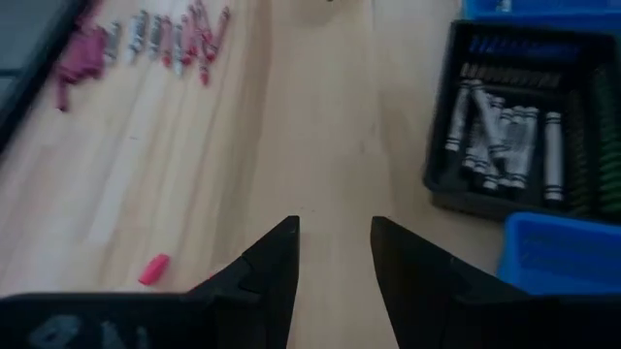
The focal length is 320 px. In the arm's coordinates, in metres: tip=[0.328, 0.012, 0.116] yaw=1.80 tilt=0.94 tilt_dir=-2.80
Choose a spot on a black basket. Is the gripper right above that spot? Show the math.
Black basket: pixel (583, 51)
Going straight down, the gripper lands at: (356, 304)
Offset right in the picture: about 0.183 m
Offset up in the picture: about 0.162 m
Picture right, in the arm's axes = (cos(yaw), sin(yaw)) = (cos(1.80), sin(1.80)) = (-0.227, 0.974)
Picture up, in the arm's axes = (-sin(yaw), cos(yaw)) = (-0.974, -0.227)
Move = offset right * picture right + offset up * picture up = 0.183 * (-0.227, 0.974) + 0.162 * (-0.974, -0.227) = (-0.199, 0.141) m
Target = tip + move = (0.328, 0.012) + (-0.199, 0.141) = (0.129, 0.153) m
Length of the move = sqrt((-0.199)^2 + 0.141^2) = 0.244 m
Lined up (within 0.02 m)? 0.244 >= 0.02, so no
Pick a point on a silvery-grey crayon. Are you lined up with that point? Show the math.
Silvery-grey crayon: pixel (553, 195)
Going straight down, the gripper lands at: (356, 304)
Offset right in the picture: about 0.141 m
Offset up in the picture: about 0.064 m
Picture right, in the arm's axes = (cos(yaw), sin(yaw)) = (cos(1.80), sin(1.80)) = (-0.227, 0.974)
Picture up, in the arm's axes = (-sin(yaw), cos(yaw)) = (-0.974, -0.227)
Move = offset right * picture right + offset up * picture up = 0.141 * (-0.227, 0.974) + 0.064 * (-0.974, -0.227) = (-0.094, 0.123) m
Target = tip + move = (0.328, 0.012) + (-0.094, 0.123) = (0.234, 0.135) m
Length of the move = sqrt((-0.094)^2 + 0.123^2) = 0.155 m
Lined up (within 0.02 m)? 0.155 >= 0.02, so no
